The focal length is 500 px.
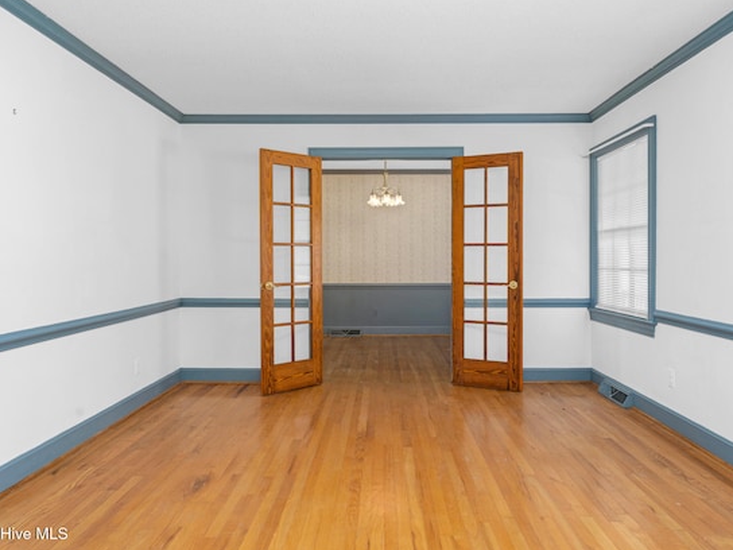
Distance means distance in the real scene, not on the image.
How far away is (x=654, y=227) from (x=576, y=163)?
1366 mm

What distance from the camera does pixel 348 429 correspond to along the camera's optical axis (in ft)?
11.6

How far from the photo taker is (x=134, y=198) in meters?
4.09

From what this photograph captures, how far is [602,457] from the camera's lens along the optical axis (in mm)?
2990

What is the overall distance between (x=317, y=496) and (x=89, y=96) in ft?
9.89

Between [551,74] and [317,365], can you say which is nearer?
[551,74]

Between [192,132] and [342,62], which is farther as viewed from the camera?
[192,132]

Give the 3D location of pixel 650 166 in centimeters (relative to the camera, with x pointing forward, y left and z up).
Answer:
(373, -217, 83)

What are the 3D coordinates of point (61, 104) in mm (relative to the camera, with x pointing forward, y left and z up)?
(3124, 1900, 1063)

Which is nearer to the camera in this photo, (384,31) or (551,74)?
(384,31)

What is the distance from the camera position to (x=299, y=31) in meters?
3.12

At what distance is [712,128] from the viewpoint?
3044 mm

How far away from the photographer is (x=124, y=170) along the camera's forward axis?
3931mm

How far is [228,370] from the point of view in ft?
16.3

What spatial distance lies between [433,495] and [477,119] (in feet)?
11.9

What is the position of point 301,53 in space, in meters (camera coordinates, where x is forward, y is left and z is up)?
(3.45, 0.45, 1.54)

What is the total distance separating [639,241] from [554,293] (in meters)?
1.07

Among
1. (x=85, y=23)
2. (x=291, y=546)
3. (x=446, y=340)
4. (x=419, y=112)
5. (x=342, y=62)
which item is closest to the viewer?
(x=291, y=546)

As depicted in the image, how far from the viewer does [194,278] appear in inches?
196

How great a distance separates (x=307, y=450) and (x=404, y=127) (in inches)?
126

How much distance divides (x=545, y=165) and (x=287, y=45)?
9.23ft

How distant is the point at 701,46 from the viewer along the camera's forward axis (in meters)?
3.11

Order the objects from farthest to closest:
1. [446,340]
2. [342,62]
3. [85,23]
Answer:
[446,340]
[342,62]
[85,23]
